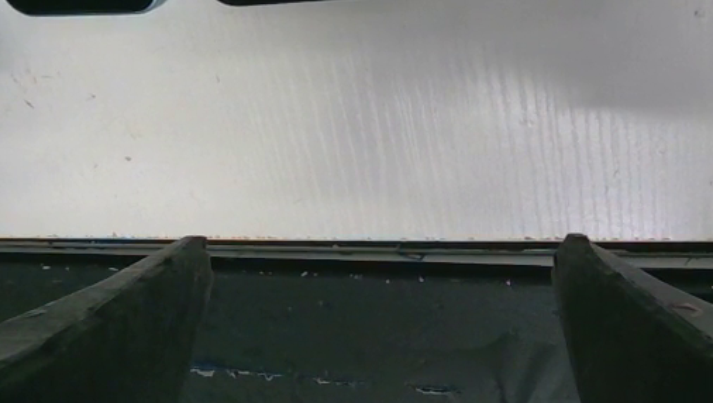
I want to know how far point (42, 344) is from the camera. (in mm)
The z-distance from the camera to point (42, 344) is 89 millimetres.
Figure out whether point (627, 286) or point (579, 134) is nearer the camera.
When point (579, 134) and point (627, 286) are compared by distance to the camera, the closer is point (627, 286).
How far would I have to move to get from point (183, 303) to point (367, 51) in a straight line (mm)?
The vector from point (183, 303) to point (367, 51) has a length of 110 millimetres.
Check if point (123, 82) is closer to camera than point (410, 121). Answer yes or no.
no
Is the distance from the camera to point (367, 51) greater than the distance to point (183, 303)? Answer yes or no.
yes
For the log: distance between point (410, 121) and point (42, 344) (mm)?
The actual distance between point (410, 121) and point (42, 344) is close to 146 millimetres.
